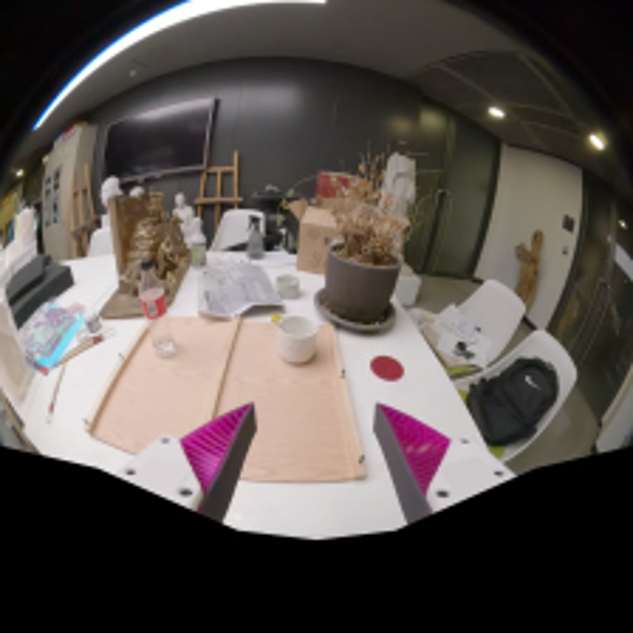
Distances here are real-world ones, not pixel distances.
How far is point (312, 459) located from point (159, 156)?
2875 millimetres

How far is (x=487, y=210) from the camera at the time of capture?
117.00 inches

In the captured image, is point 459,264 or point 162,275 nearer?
point 162,275

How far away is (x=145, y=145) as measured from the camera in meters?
1.603

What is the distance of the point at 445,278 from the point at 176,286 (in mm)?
3757

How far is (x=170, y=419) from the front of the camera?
0.388 meters

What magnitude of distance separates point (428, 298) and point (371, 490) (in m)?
2.835

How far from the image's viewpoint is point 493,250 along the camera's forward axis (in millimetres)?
3217

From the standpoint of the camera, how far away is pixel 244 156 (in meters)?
2.072

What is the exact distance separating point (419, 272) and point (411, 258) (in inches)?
11.63

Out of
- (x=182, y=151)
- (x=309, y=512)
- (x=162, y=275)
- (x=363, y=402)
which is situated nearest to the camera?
(x=309, y=512)

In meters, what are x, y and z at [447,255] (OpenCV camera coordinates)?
(1.994, -0.913, 3.346)

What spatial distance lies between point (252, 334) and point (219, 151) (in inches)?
92.65

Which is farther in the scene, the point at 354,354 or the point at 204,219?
the point at 204,219

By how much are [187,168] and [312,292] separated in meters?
2.168

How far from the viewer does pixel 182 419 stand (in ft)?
1.299

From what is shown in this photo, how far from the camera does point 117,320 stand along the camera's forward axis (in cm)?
60.3

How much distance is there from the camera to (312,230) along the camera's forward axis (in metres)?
0.957

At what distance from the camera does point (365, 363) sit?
0.612 m

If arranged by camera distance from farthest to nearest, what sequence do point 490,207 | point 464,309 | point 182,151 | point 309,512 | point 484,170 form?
point 490,207
point 484,170
point 182,151
point 464,309
point 309,512

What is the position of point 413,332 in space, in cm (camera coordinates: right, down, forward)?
(31.1, 5.5, 75.9)

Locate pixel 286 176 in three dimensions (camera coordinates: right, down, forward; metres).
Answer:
(-0.325, -1.441, 2.270)

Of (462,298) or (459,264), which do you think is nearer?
(462,298)
